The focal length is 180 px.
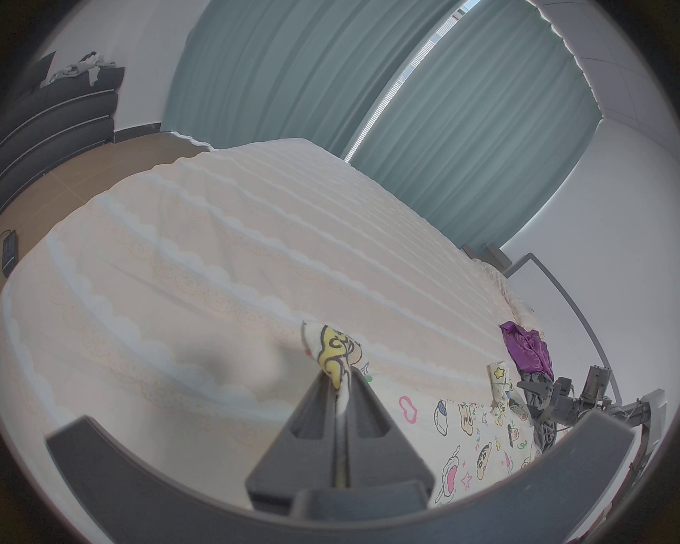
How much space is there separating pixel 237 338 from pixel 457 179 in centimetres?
164.8

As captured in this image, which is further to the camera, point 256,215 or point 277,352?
point 256,215

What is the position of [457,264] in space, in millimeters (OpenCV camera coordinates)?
(546, -35, 754)

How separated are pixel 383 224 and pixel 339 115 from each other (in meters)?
1.046

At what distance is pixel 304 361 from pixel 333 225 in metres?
0.237

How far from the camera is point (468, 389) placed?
208 mm

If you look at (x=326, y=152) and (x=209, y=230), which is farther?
(x=326, y=152)

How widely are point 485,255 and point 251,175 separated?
2021 mm

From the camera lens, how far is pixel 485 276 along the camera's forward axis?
1.090 m

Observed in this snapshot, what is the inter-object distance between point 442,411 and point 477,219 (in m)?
1.822

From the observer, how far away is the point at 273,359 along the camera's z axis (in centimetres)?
11.9

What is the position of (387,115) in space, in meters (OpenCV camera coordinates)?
(0.317, -1.016, 0.946)

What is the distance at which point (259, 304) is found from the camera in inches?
5.67

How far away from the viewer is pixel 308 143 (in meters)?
0.804

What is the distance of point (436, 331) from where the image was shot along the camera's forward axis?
264 millimetres

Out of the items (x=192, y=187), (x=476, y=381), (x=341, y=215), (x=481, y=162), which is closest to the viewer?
(x=192, y=187)

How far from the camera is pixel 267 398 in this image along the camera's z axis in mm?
98

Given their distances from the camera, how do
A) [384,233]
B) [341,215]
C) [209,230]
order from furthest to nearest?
[384,233] > [341,215] > [209,230]

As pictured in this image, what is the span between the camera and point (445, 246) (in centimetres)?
86.9

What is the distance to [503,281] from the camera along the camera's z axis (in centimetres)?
106.2

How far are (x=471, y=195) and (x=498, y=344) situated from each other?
1350mm

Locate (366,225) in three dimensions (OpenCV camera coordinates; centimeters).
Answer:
(6.2, -10.4, 40.1)

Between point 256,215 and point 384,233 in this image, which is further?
point 384,233
